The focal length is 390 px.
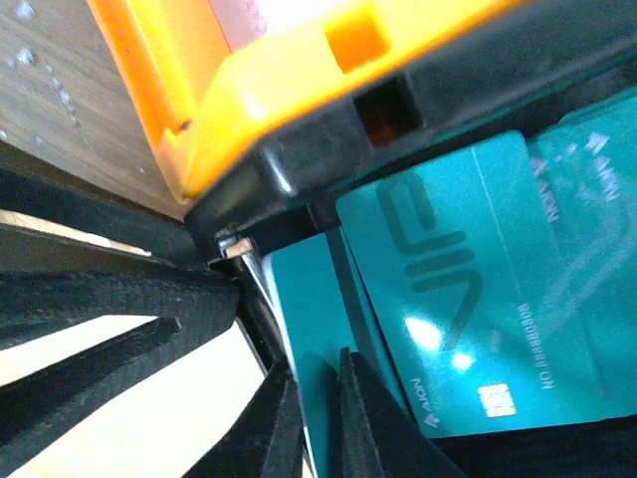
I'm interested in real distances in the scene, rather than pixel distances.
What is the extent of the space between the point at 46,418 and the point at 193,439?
0.294ft

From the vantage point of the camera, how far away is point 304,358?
8.3 centimetres

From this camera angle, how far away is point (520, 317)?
101mm

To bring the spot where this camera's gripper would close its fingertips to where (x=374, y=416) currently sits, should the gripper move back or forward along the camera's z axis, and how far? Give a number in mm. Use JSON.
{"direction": "back", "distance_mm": 33}

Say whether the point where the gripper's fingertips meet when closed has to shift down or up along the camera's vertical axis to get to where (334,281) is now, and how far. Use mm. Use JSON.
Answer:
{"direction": "up", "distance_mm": 23}

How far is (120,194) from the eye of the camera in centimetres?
14.0

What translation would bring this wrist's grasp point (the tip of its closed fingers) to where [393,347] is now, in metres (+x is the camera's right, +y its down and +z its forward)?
(0.020, -0.003, 0.013)

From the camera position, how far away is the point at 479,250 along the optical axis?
0.10 metres

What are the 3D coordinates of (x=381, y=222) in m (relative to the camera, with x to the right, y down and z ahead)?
(0.016, -0.005, 0.102)

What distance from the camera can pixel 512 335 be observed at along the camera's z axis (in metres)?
0.10

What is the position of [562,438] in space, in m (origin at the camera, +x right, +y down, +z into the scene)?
(0.069, 0.056, 0.109)

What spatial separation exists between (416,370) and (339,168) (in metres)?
0.08

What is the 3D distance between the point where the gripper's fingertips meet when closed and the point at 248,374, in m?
0.06

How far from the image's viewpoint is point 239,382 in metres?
0.15

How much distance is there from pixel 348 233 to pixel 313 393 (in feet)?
0.14

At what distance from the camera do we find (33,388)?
0.08m

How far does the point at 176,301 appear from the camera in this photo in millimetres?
85

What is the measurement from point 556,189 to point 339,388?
71 mm

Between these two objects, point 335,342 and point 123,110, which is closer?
point 335,342

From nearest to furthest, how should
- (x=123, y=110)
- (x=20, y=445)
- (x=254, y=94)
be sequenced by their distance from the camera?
(x=254, y=94) < (x=20, y=445) < (x=123, y=110)

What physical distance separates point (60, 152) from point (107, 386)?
9.8 centimetres

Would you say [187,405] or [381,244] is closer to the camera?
[381,244]

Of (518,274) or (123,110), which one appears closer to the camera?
(518,274)

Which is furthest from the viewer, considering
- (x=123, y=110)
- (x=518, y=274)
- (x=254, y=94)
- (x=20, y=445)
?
(x=123, y=110)

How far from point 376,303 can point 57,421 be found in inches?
3.04

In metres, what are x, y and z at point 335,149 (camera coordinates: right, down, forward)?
(0.002, -0.010, 0.045)

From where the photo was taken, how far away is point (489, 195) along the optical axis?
0.10 meters
